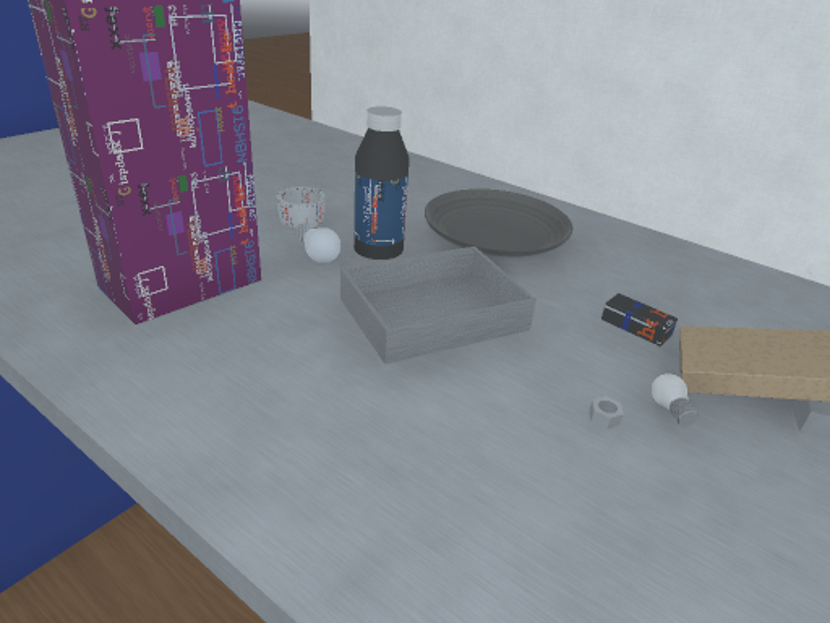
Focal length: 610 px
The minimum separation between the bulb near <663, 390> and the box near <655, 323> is 6.0 centimetres.
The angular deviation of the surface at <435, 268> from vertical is 0 deg.
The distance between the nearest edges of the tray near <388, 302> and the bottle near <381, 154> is 5.1 centimetres.
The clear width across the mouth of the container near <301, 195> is 4.0 centimetres.
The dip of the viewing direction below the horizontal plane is 33 deg.
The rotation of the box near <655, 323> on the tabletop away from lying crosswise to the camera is 42 deg.
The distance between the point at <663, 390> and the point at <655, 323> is 8.4 centimetres.
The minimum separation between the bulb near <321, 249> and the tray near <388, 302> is 5.1 centimetres.
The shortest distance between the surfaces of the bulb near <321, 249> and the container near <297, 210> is 3.2 centimetres.
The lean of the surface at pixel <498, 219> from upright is 89 deg.
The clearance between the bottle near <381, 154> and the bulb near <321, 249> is 1.9 centimetres.
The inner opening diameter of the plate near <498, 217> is 14.9 centimetres.
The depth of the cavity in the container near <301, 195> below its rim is 2.2 centimetres.
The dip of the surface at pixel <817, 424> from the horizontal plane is 90 deg.
